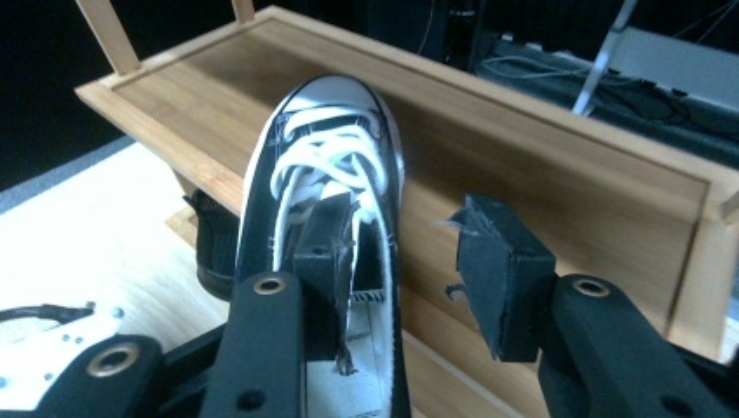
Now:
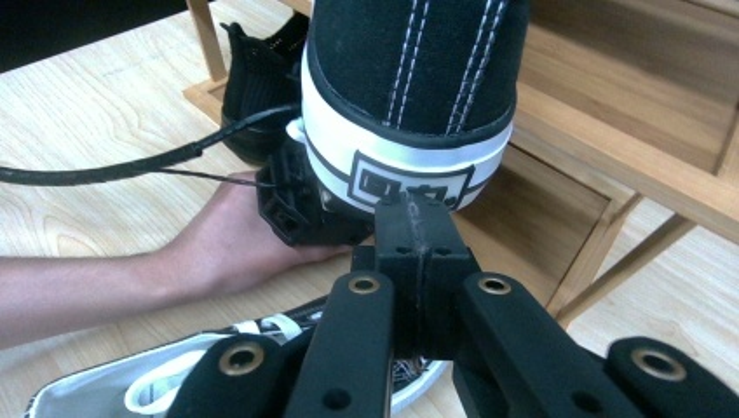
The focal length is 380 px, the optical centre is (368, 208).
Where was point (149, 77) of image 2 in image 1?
[133, 206]
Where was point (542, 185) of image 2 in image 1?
hidden
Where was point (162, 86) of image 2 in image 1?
[146, 215]
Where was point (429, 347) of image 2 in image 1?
on the gripper
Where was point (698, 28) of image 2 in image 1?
[635, 194]
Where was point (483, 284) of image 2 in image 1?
on the gripper
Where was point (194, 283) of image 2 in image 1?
out of view
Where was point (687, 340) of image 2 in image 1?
out of view
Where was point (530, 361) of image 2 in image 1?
on the gripper
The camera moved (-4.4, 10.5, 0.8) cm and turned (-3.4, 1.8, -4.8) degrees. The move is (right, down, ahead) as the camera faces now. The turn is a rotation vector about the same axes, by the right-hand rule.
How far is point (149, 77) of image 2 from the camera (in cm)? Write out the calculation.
Match in image 1: (133, 206)
Lens distortion: small
With the camera's turn undone = (133, 206) rotated by (3.4, -1.8, 4.8) degrees = (117, 163)
Shift in y = 163 - 77 = 86 px
Pixels from centre = 163 - 208 = -45 px
Depth = (focal length * move down - pixels from centre * move ahead) / shift = (380 * 10.5 - (-45) * 0.8) / 86 = (3990 - (-36)) / 86 = 4026 / 86 = 46.8 cm
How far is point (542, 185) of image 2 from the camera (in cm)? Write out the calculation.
Match in image 1: hidden, so can't triangulate
Estimated depth ~ 39.3 cm
